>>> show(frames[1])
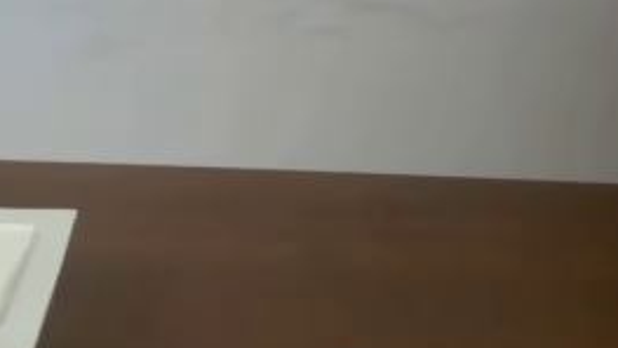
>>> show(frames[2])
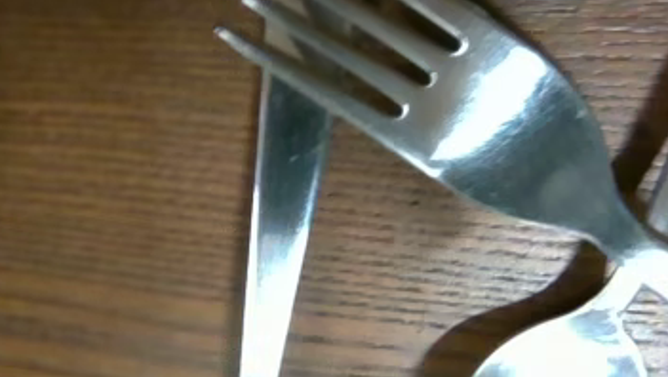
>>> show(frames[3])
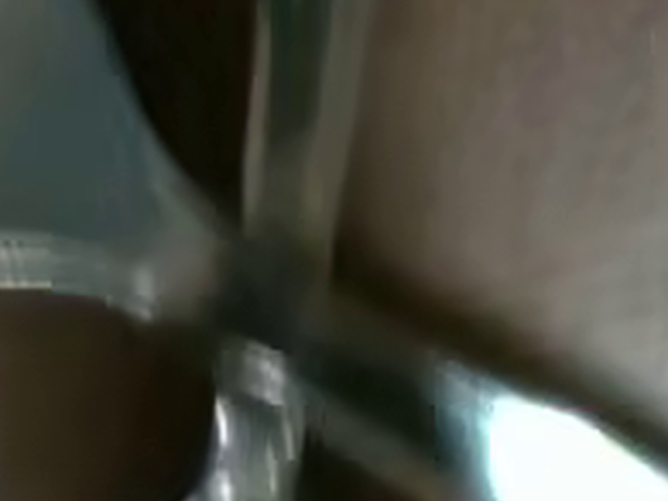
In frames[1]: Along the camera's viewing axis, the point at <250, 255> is forty-nine centimetres out.
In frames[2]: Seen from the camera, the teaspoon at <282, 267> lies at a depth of twelve centimetres.
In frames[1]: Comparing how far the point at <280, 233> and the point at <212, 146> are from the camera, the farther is the point at <212, 146>.
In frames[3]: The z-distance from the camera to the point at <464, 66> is seven centimetres.
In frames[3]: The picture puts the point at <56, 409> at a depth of eight centimetres.
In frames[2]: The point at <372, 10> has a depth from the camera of ten centimetres.
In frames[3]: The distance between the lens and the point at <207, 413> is eight centimetres.
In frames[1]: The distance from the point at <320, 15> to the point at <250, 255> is nineteen centimetres.
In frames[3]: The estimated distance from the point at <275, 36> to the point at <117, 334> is two centimetres.
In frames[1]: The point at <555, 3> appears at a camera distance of fifty-eight centimetres.
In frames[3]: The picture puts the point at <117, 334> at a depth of eight centimetres.
